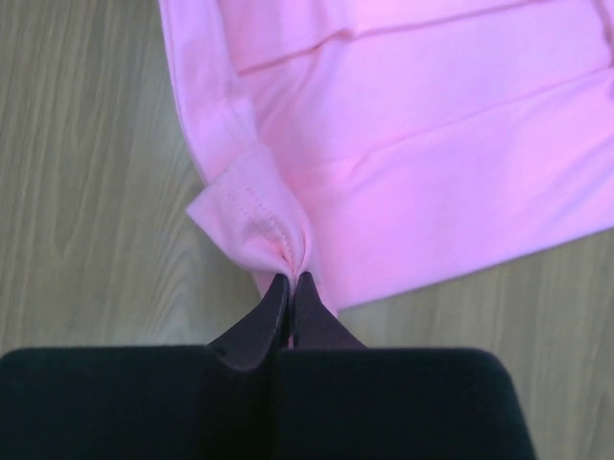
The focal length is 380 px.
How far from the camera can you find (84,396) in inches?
1.26

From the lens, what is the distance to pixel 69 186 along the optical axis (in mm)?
228

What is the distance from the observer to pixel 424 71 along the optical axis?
233 mm

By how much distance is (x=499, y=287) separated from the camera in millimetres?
233

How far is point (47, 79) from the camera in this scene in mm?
229

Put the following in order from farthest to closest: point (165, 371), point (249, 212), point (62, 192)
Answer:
point (62, 192) > point (249, 212) > point (165, 371)

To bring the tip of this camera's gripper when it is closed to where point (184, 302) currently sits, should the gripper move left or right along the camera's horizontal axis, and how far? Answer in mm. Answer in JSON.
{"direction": "left", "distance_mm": 70}

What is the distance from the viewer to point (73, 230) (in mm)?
227

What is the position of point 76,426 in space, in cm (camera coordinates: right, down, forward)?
(-1.9, 1.6, 3.0)

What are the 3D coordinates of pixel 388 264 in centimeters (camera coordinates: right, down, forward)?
(4.8, 1.9, 23.0)

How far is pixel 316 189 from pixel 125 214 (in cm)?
11.6

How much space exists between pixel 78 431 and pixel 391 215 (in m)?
0.21

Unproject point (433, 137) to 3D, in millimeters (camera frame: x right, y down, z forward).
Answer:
(76, -59, 232)

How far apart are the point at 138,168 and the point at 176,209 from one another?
0.112 feet

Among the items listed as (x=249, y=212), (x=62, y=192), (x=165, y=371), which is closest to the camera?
(x=165, y=371)

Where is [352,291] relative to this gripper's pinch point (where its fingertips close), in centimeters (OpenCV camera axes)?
(3.2, 1.6, 8.0)

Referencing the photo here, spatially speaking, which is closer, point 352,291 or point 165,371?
point 165,371

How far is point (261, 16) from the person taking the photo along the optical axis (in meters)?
0.23

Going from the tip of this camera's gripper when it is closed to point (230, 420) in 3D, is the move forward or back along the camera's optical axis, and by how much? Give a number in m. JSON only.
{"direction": "back", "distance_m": 0.100}

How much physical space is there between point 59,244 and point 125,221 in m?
0.04

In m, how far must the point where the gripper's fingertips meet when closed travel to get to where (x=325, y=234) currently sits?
0.08

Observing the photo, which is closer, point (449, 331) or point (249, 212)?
point (249, 212)

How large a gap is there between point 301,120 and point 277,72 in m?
0.03

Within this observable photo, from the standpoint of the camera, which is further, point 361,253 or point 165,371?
point 361,253

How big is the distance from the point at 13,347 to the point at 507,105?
334 millimetres

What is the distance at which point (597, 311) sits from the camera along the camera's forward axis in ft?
0.77

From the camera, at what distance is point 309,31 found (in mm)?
233
